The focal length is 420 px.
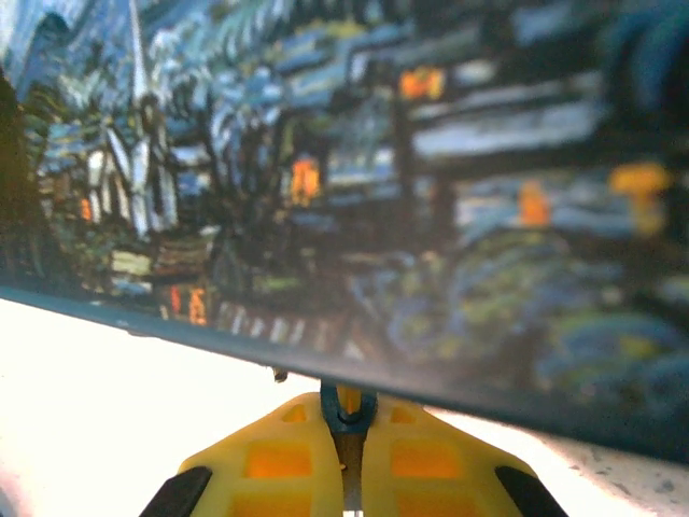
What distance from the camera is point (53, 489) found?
306mm

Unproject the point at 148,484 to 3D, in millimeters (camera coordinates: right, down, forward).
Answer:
(-101, 113, 213)

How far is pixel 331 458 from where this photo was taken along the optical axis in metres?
0.066

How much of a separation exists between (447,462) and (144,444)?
195 mm

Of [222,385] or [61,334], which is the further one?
[61,334]

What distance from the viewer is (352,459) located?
81 mm

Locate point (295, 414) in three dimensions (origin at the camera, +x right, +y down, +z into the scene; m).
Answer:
(-0.010, 0.029, 0.082)

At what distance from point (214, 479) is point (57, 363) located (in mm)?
277

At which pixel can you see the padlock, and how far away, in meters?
[348,407], 0.081 meters

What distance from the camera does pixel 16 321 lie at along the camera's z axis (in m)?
0.322

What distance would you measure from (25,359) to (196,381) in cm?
23.2

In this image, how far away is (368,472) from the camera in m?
0.063

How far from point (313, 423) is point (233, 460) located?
0.055 feet

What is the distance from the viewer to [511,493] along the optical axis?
5.7 cm

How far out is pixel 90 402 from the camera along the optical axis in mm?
248

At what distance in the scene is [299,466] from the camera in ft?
0.217

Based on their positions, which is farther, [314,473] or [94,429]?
[94,429]

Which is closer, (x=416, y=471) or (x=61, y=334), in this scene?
(x=416, y=471)
